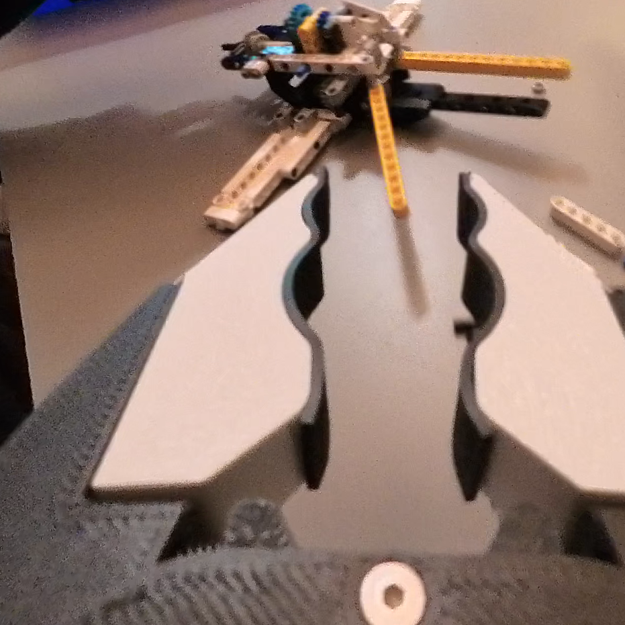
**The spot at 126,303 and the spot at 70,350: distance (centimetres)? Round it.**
3 centimetres

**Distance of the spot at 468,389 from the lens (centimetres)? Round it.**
8 centimetres

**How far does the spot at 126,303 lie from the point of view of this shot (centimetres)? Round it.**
28 centimetres

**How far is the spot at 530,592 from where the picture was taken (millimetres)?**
53 millimetres

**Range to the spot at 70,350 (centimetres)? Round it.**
28 centimetres

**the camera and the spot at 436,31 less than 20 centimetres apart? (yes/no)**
No

